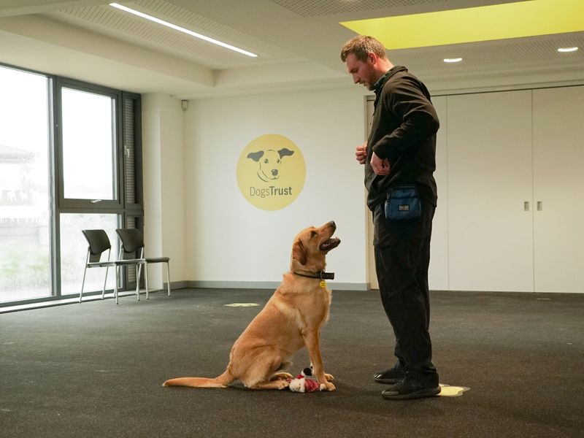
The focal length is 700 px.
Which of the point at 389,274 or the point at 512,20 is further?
the point at 512,20

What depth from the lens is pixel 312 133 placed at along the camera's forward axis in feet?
32.0

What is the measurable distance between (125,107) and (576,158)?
6.02m

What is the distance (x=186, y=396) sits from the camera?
3.52 metres

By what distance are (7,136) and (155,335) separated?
367cm

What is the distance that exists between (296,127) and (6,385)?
654 cm

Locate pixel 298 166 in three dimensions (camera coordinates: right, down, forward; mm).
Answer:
(87, -728, 9828)

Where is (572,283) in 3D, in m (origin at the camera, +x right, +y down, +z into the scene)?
(3.48, 0.80, 8.75)

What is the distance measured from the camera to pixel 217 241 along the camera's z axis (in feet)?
33.8

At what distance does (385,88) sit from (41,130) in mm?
6262

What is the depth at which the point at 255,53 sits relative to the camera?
8750 mm

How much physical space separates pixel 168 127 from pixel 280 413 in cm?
756

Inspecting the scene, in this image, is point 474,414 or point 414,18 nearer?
point 474,414

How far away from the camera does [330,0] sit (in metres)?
5.68

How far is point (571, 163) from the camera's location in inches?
343

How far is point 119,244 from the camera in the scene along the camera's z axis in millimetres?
9648

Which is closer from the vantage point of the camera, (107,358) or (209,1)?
(107,358)

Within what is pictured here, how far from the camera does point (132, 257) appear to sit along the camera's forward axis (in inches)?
383

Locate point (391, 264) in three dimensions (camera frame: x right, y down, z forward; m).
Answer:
(0.47, 0.22, 3.34)

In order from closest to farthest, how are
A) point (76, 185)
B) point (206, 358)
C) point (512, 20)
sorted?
point (206, 358) → point (512, 20) → point (76, 185)

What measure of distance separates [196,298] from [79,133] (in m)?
2.66

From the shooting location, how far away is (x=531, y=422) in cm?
294

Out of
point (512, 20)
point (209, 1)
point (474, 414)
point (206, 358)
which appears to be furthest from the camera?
point (512, 20)
